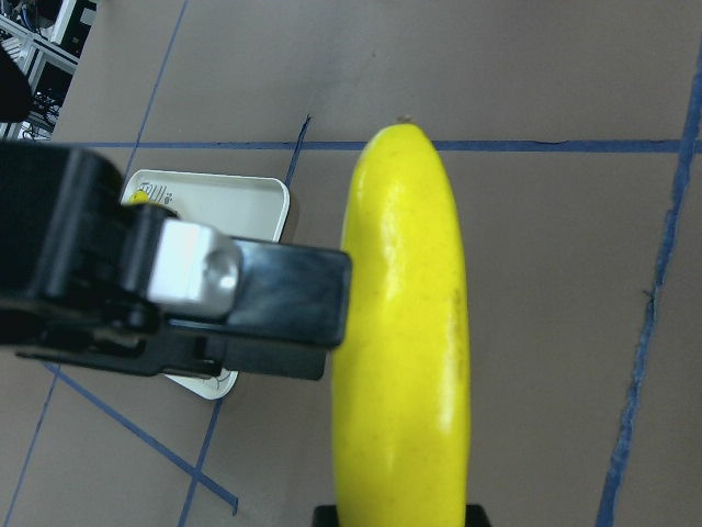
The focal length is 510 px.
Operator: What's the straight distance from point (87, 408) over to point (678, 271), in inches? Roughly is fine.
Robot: Looks like 30 in.
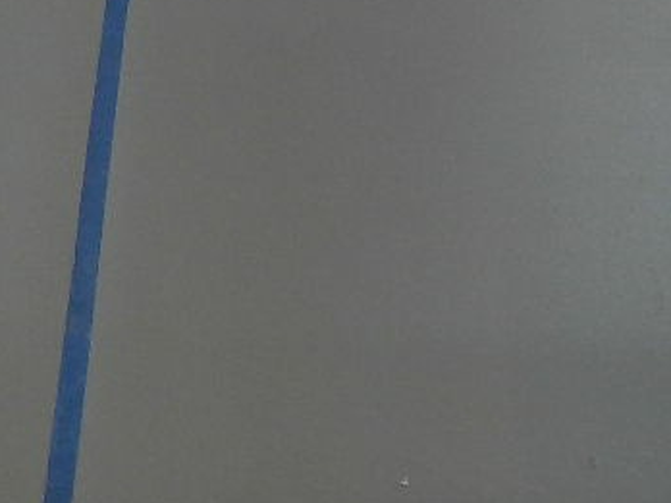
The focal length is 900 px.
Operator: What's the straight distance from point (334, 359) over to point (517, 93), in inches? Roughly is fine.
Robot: Looks like 6 in.
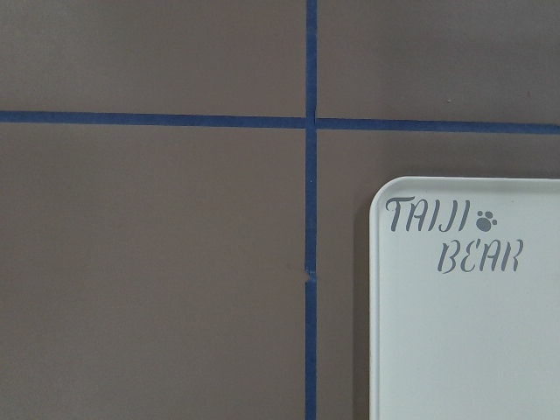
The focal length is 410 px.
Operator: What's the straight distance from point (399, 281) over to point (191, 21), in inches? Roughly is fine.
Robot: Looks like 12 in.
